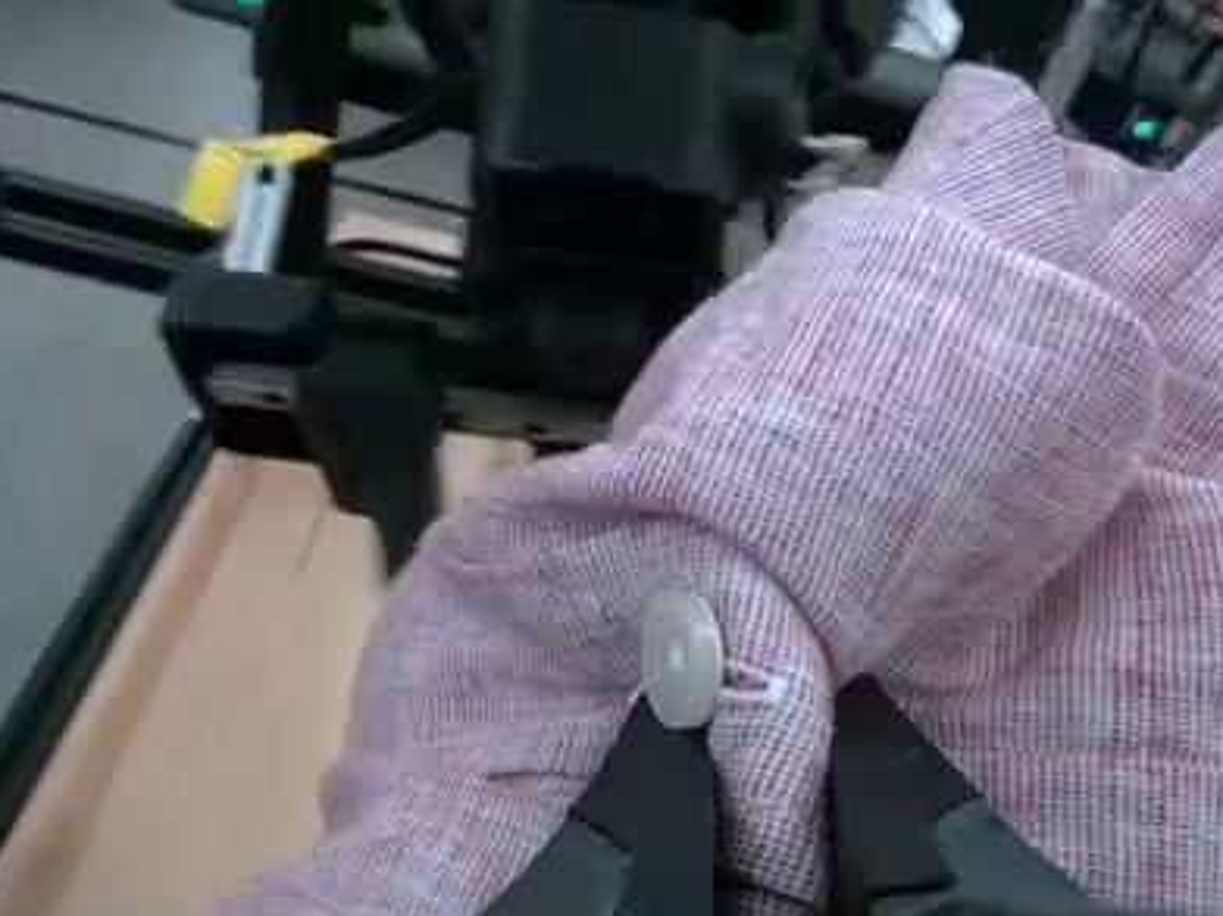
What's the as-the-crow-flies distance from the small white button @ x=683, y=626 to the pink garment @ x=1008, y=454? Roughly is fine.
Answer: About 0.03 m
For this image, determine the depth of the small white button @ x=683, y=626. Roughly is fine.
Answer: About 0.09 m
